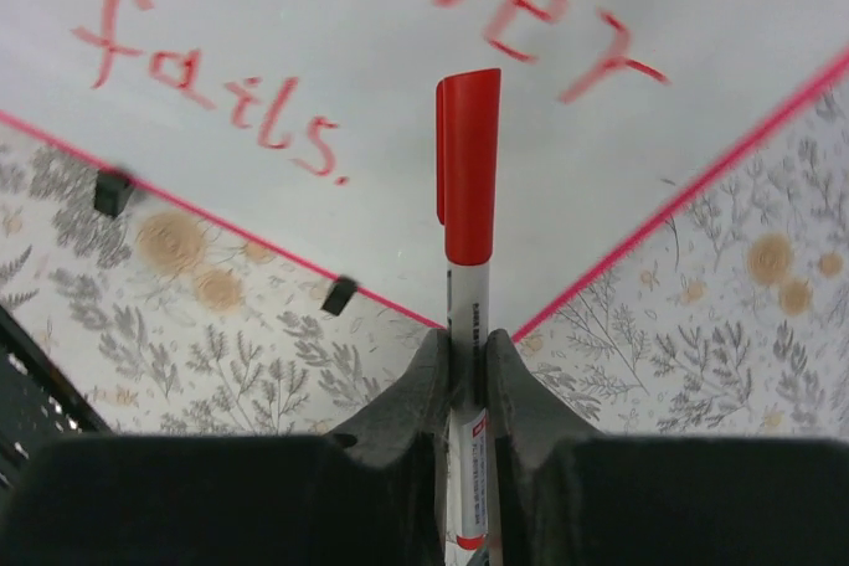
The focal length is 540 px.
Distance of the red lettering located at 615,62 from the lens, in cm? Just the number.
19.2
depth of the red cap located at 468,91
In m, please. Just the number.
0.103
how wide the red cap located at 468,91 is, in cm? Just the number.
1.3
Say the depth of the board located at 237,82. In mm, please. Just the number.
241
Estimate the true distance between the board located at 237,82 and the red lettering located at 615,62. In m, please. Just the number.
0.165
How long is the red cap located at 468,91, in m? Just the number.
0.040
